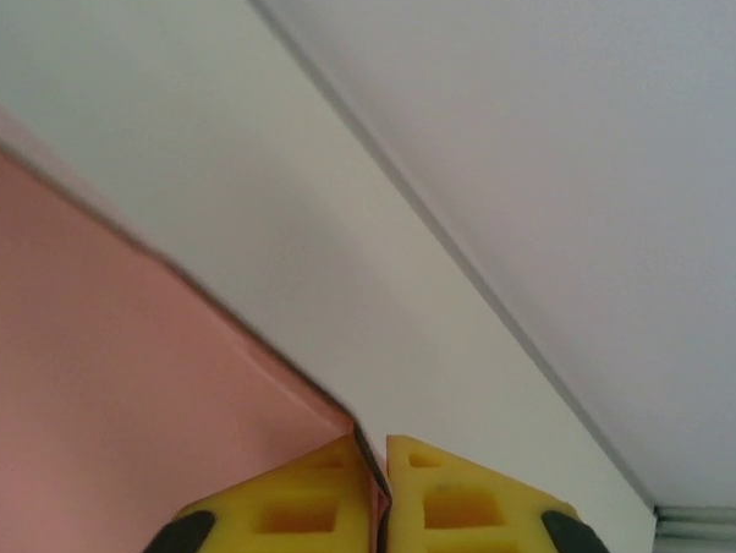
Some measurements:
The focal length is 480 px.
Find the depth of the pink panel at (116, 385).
0.274 metres
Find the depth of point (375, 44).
0.476 metres
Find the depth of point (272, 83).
0.450 metres
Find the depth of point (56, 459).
0.246 metres
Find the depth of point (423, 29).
0.442 metres
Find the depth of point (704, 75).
0.344 metres
